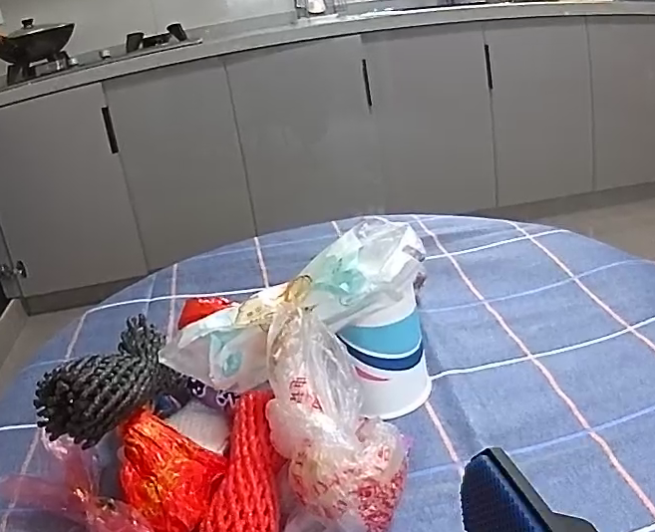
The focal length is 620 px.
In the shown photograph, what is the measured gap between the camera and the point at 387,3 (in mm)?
2319

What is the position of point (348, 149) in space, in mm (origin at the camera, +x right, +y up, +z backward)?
(73, 371, -1965)

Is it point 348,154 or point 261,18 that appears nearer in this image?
point 348,154

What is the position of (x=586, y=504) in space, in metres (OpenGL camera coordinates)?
(0.145, -0.124, -0.295)

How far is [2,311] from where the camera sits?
75.12 inches

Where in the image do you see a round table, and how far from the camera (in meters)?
(613, 392), 0.378 meters

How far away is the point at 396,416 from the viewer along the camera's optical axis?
395 mm

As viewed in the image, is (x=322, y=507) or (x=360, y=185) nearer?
(x=322, y=507)

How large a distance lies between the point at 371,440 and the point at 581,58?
2.094 metres

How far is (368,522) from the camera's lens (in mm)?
278

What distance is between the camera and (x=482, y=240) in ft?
2.030

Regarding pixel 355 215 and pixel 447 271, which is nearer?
pixel 447 271

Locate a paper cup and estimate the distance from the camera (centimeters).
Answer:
(389,367), 38.5 centimeters

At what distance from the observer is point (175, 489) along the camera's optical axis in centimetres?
30.5

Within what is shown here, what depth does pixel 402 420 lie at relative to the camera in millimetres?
391

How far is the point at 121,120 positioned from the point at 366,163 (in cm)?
79.3

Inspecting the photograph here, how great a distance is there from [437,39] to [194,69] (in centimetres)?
77.5

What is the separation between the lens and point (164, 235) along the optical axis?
1965mm

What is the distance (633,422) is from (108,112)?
5.777 feet
